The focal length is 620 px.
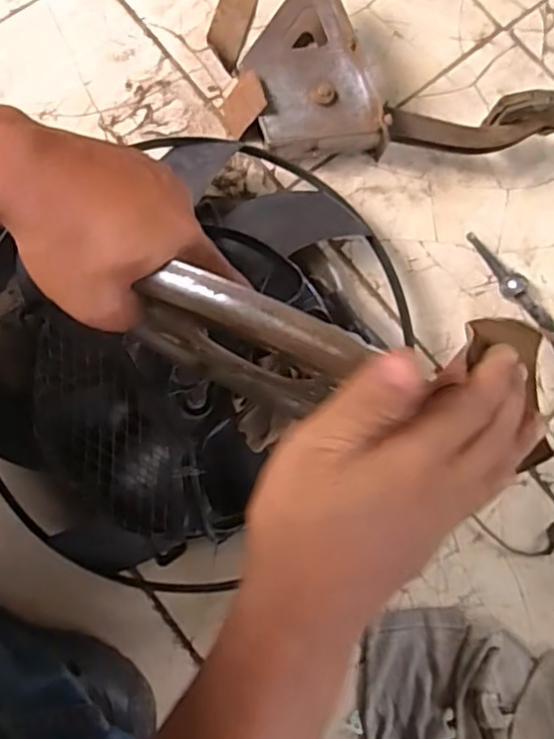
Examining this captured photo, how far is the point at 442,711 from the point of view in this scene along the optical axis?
0.71m

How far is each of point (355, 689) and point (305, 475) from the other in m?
0.53

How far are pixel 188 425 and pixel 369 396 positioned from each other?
33.6cm

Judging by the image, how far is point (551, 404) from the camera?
76.5cm

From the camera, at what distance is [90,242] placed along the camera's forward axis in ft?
0.85

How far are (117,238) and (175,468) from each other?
339 millimetres

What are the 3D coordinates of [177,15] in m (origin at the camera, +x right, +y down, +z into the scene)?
(-0.131, -0.465, 0.733)

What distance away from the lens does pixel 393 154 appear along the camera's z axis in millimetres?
761

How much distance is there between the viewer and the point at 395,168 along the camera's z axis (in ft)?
2.51

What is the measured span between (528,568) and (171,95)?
2.249 ft

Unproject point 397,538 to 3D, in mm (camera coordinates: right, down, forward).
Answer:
(46, 64, 270)

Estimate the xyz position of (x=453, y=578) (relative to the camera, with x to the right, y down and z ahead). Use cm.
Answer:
(18.3, 21.3, 73.2)

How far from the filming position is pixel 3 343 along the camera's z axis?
662 mm

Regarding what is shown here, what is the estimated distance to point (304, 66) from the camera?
27.04 inches

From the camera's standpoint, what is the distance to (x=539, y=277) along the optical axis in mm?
777

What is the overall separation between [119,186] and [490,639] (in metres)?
0.64

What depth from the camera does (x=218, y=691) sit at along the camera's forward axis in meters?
0.26

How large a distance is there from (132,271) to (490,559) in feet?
1.97
